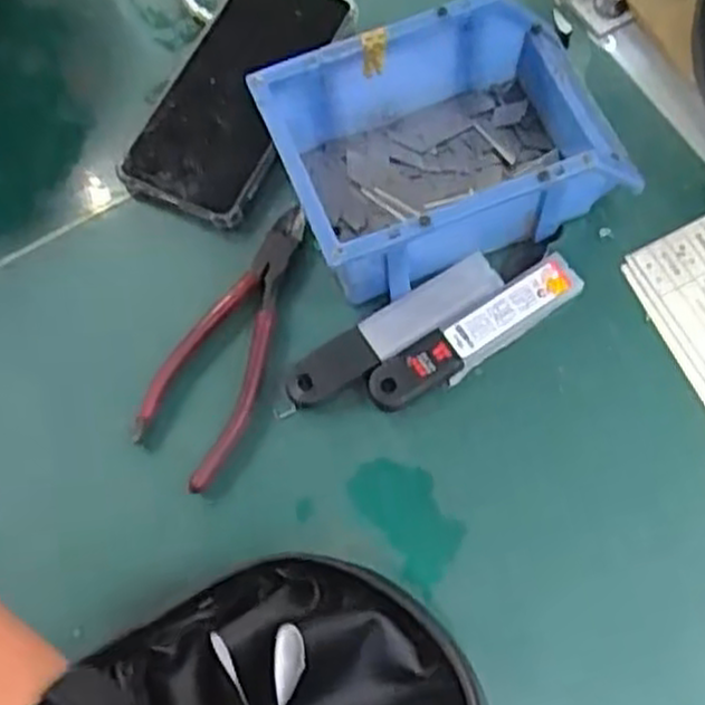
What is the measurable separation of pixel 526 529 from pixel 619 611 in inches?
2.40

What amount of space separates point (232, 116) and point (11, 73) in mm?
158

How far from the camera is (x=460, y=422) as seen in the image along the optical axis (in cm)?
44.4

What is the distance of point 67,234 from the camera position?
1.673ft

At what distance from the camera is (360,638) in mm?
342

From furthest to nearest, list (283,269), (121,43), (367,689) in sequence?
1. (121,43)
2. (283,269)
3. (367,689)

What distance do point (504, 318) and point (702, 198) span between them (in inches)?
5.57

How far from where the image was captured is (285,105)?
18.09 inches

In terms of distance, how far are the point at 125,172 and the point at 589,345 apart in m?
0.281

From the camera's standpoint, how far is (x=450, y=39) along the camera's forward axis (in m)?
0.466

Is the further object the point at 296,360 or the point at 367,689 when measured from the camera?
the point at 296,360

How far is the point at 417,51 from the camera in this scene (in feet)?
1.521

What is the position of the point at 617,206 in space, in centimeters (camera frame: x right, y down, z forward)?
(15.2, -8.3, 47.7)

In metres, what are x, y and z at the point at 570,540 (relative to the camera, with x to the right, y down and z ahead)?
(0.112, 0.096, 0.426)

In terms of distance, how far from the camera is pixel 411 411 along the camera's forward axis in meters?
0.448

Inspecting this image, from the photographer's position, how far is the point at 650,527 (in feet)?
1.387

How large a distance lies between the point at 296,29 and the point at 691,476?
1.133 ft

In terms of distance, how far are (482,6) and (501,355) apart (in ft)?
0.611

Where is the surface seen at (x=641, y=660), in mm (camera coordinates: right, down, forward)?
(144, 153, 410)

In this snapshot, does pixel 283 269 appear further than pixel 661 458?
Yes

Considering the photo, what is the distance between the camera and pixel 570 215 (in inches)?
18.35

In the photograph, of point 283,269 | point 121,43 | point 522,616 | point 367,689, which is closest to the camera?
point 367,689
